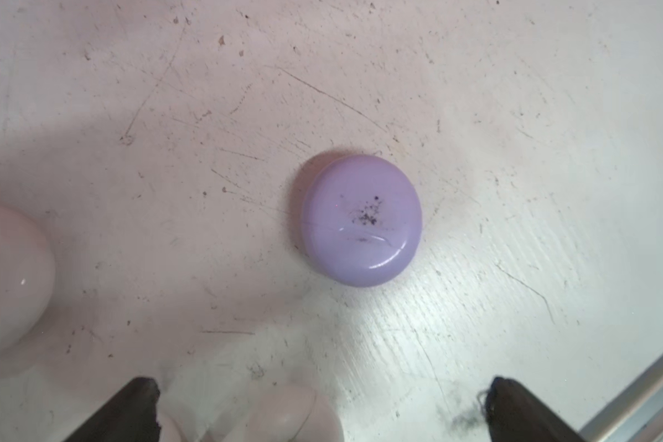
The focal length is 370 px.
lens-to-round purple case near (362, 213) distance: 140 millimetres
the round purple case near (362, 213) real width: 46 millimetres
